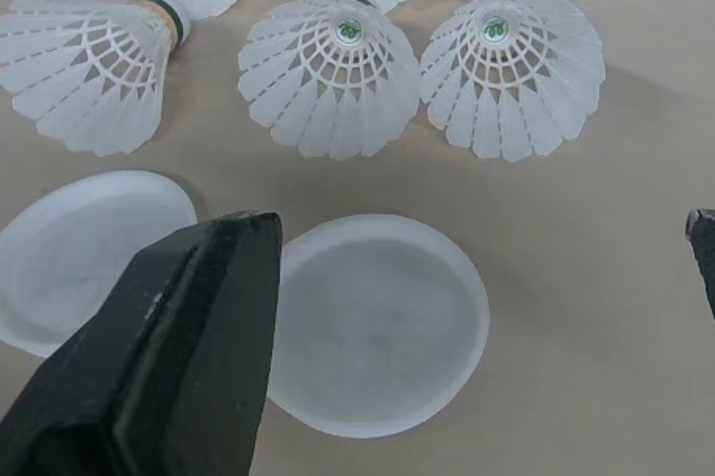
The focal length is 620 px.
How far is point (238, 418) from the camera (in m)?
0.074
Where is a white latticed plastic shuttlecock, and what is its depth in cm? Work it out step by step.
Position in the image: (332, 72)
Edges: (241, 78), (418, 78)
Size in the image = 418 - 241 = 177 px
Actual size: about 6.6 cm
Depth = focal length * actual size / size in the image = 620 * 6.6 / 177 = 23.1 cm
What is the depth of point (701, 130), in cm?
22.1
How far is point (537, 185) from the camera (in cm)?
20.8
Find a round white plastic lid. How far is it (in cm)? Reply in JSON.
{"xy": [53, 265], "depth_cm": 19.4}
